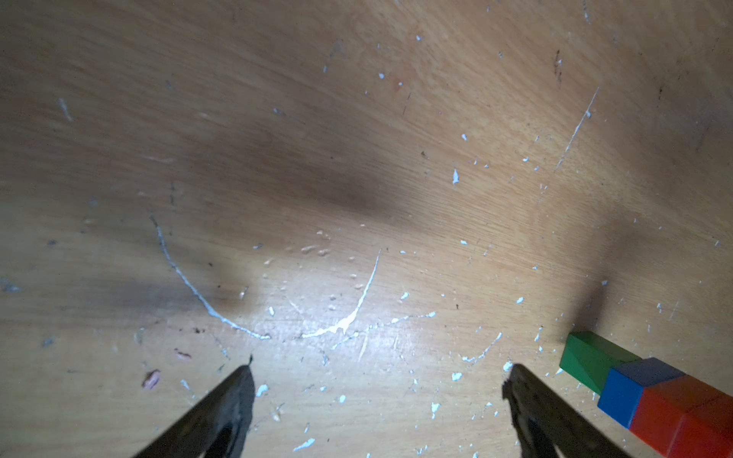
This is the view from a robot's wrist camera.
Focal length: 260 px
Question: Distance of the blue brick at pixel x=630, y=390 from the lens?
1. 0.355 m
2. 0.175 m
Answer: 2

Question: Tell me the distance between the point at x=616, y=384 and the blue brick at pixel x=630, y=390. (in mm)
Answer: 8 mm

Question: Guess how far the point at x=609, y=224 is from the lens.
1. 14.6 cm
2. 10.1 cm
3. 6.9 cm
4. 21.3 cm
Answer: 4

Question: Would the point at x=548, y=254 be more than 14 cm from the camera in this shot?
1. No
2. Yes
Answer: 2

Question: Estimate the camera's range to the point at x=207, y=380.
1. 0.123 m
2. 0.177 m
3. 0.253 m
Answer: 1

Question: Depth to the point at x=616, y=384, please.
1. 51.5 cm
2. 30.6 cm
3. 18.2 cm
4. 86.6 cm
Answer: 3

